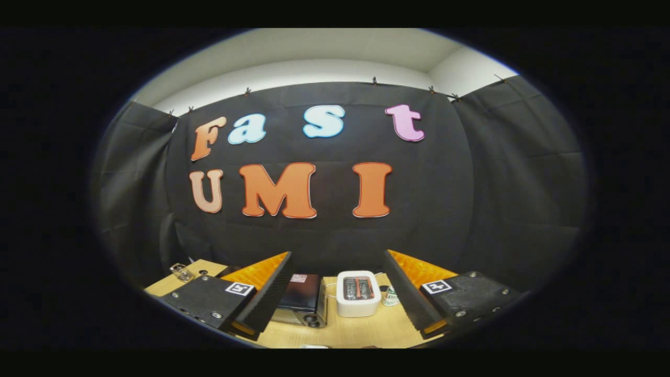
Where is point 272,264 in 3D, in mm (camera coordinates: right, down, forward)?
(-55, 68, 119)

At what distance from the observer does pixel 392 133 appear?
2.343ft

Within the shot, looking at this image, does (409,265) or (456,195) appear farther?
(456,195)

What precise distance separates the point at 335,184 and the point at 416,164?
39.0 centimetres

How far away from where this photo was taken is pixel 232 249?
70.3 cm

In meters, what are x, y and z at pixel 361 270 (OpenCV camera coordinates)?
(0.102, 0.423, 0.710)

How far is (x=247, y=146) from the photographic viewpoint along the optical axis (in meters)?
0.69

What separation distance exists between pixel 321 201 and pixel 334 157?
21.8 cm

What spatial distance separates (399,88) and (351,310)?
114.7 cm

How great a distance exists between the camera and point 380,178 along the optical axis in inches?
27.94

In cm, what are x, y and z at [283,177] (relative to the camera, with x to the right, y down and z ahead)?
(-24.1, -7.4, 69.9)

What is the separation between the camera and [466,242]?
2.337ft

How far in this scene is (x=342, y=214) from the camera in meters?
0.71

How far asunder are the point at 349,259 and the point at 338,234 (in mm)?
150

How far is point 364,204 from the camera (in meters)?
0.71

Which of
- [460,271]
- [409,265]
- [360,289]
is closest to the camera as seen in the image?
[409,265]

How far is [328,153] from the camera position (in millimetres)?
701

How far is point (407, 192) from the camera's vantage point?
2.346 feet

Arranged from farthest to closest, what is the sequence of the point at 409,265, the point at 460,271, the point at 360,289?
1. the point at 460,271
2. the point at 360,289
3. the point at 409,265

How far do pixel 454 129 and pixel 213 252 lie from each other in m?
1.59

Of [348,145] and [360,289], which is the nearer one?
[360,289]

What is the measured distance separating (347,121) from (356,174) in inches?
11.25
